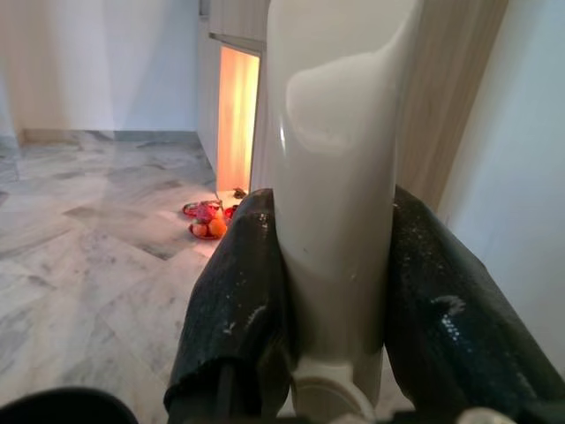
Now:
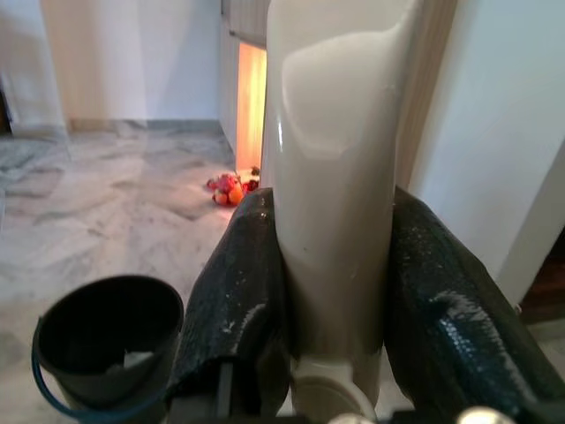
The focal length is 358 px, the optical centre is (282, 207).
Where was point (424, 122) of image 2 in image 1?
[461, 151]
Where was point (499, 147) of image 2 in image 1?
out of view
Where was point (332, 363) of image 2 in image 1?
moved
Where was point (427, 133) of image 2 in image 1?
[463, 165]
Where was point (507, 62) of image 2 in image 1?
out of view
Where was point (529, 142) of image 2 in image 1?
out of view
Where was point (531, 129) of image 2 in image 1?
out of view
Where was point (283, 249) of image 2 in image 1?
on the gripper
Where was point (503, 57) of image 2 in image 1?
out of view
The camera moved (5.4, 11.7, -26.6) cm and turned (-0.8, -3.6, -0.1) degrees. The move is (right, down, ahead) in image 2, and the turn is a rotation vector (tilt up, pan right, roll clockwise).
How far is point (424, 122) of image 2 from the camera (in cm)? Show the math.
Same point in image 1: (461, 151)
Lens distortion: small
Corrected for the turn = (461, 151) rotated by (0.8, 3.6, 0.1) degrees = (491, 144)
Parallax in x = 491 - 424 = 67 px
Pixels from centre = 491 - 282 = 209 px
Depth = (focal length * move right - pixels from centre * move ahead) / parallax = (358 * 5.4 - 209 * (-26.6)) / 67 = (1933.2 - (-5559.4)) / 67 = 7492.6 / 67 = 111.8 cm
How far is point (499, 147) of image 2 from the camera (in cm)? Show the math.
Same point in image 1: out of view, so can't triangulate
Estimated depth: about 91.2 cm
